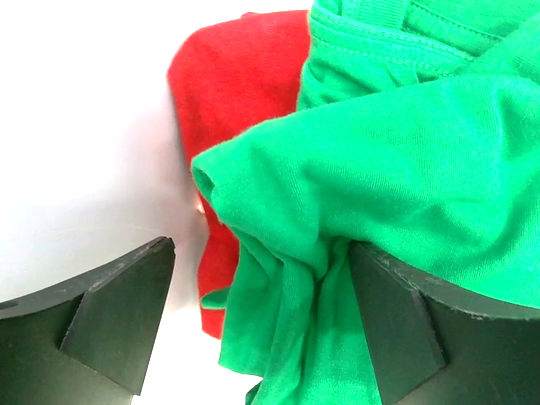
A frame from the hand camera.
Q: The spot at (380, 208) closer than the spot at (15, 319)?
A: No.
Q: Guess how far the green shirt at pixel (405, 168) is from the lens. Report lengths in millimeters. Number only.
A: 111
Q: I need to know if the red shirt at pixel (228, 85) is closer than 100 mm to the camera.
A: No.
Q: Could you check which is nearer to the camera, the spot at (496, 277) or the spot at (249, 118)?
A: spot at (496, 277)
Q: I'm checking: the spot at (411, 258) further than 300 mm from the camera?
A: No.
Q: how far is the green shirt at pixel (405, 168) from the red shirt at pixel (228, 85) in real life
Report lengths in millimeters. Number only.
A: 104
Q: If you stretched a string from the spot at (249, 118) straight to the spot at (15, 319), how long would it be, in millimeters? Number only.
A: 135
